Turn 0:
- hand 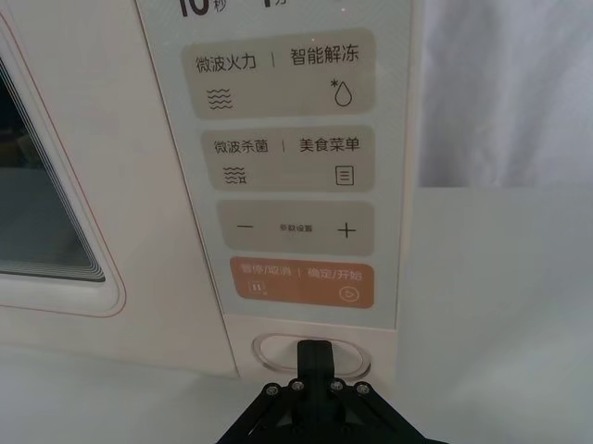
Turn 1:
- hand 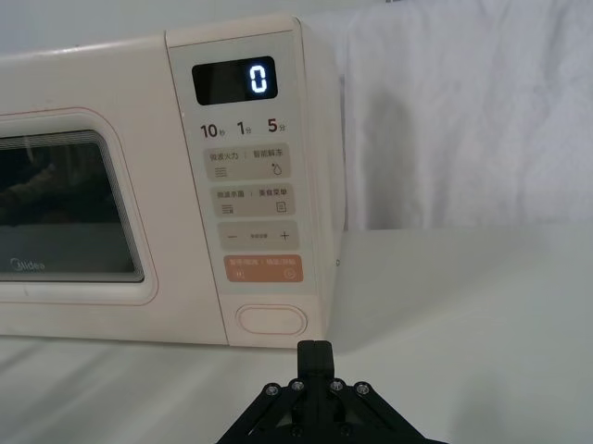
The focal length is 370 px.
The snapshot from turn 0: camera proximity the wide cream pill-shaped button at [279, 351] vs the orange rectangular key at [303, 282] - the orange rectangular key
